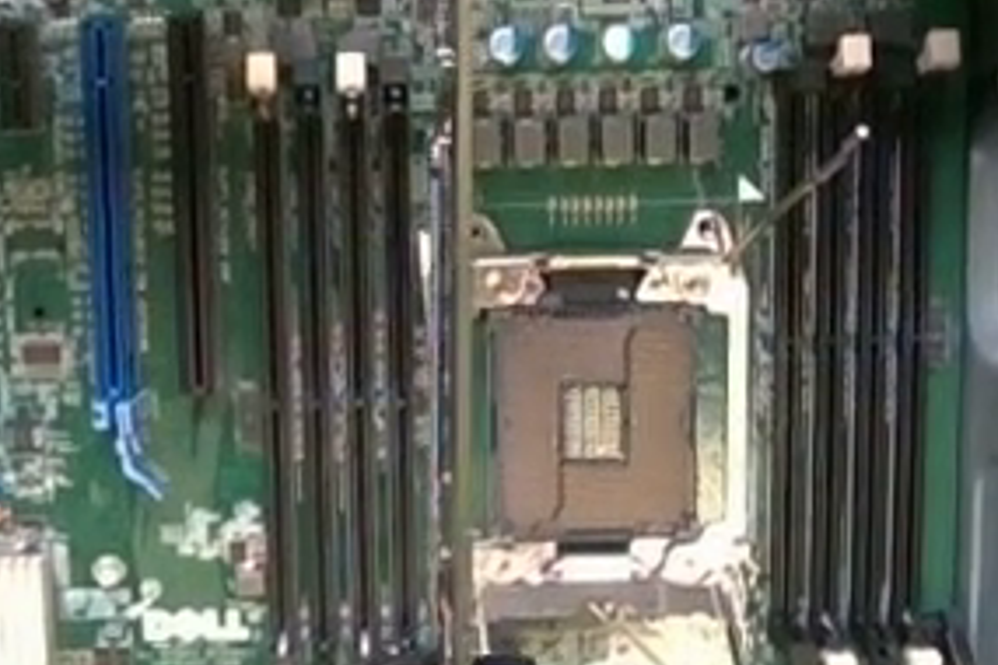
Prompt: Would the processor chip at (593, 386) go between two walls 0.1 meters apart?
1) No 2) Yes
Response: 2)

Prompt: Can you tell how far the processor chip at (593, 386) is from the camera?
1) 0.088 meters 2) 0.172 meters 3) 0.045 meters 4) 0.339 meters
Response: 4)

